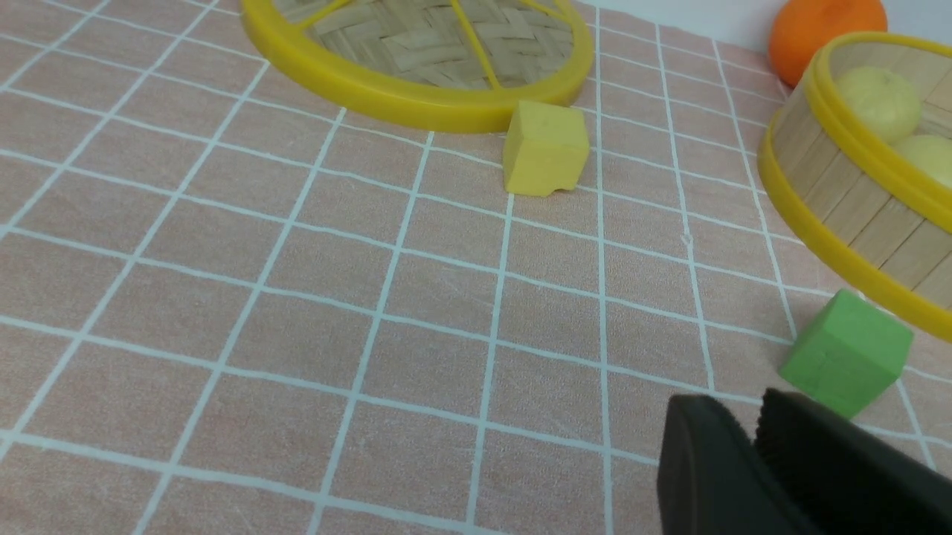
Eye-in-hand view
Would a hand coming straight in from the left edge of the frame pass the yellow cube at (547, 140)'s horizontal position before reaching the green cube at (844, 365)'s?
Yes
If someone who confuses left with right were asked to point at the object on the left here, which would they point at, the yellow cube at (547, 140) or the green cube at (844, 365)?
The green cube
